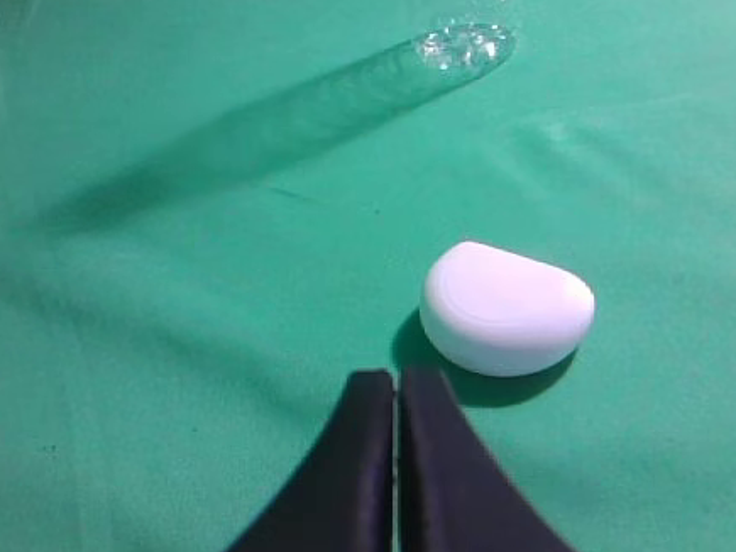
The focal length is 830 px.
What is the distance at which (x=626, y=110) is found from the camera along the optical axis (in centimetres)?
36.7

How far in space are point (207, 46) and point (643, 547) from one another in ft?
1.193

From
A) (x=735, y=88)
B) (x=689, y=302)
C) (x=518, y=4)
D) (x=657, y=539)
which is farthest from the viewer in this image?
(x=518, y=4)

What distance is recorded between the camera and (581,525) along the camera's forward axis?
0.825 feet

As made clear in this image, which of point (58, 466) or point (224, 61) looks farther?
point (224, 61)

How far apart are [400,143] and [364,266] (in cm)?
7.6

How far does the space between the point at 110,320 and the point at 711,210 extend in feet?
0.800

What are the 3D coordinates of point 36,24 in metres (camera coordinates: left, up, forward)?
(0.216, 0.164, 0.540)

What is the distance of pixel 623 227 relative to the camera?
0.322 meters

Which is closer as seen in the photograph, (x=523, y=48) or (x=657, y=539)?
(x=657, y=539)

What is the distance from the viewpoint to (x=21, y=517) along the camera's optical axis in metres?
0.300

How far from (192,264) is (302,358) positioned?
78mm

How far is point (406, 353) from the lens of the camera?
305mm

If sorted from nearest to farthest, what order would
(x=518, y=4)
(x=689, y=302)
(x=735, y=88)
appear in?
(x=689, y=302) < (x=735, y=88) < (x=518, y=4)

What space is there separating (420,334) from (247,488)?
81 millimetres

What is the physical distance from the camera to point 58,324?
0.355 metres

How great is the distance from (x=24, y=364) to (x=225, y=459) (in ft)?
0.351

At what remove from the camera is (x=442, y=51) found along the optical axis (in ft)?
1.375

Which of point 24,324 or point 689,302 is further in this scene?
point 24,324

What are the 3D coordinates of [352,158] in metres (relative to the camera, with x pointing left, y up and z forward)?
(0.007, 0.055, 0.385)

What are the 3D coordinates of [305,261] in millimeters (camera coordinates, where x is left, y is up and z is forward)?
(26, 6, 347)

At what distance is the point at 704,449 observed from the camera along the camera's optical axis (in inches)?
10.12

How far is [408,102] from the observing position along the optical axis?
1.326ft
